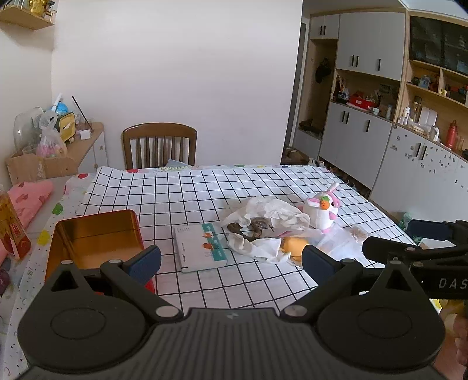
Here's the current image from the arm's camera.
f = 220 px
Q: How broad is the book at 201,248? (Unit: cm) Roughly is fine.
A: About 8 cm.
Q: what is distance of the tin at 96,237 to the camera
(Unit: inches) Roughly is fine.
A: I'd estimate 16 in.
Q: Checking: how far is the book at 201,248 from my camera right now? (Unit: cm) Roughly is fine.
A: 40 cm from the camera.
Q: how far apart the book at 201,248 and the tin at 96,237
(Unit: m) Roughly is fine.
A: The distance is about 0.24 m.
